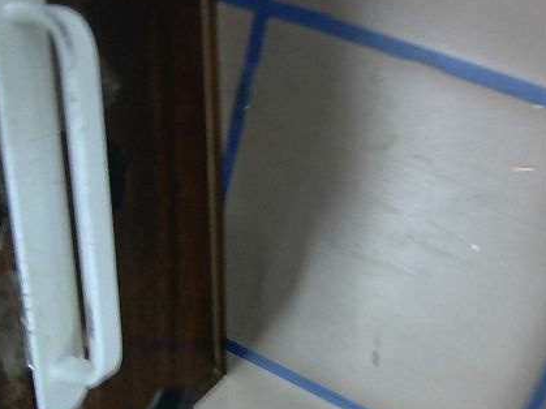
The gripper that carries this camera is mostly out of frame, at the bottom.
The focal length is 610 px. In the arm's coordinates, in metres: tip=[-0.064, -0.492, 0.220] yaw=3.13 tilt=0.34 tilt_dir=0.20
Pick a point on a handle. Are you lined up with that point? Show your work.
Handle: pixel (21, 22)
Going straight down, the gripper lands at: (481, 219)
Gap right in the image ≈ -0.158 m
Gap up in the image ≈ 0.104 m
Image right, in the arm's axes = (cos(yaw), sin(yaw)) = (cos(3.13), sin(3.13)) = (-1.000, 0.012)
Image up, in the arm's axes = (-sin(yaw), cos(yaw)) = (-0.012, -1.000)
Move = gap right × image right + gap up × image up = -0.158 × (-1.000, 0.012) + 0.104 × (-0.012, -1.000) = (0.157, -0.106) m
New position = tip + move = (-0.064, -0.492) + (0.157, -0.106) = (0.093, -0.598) m
Length of the move = √(0.157² + (-0.106)²) = 0.189 m
Lined up (within 0.02 m)? 0.189 ≥ 0.02, so no
